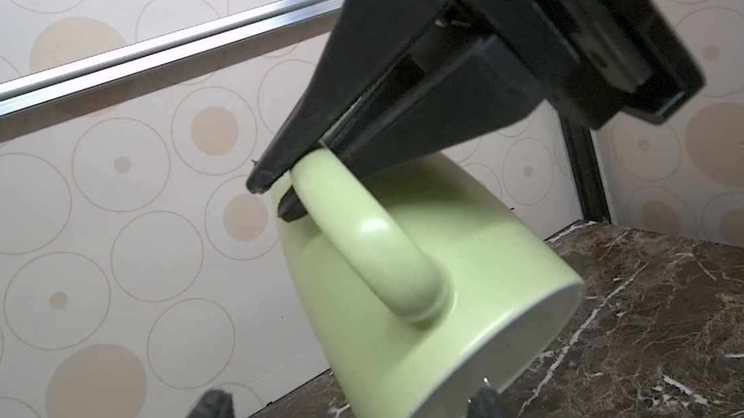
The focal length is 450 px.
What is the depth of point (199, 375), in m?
0.567
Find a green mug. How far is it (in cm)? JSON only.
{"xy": [437, 294], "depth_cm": 10.2}
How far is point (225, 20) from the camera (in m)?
0.540
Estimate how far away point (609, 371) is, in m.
0.418
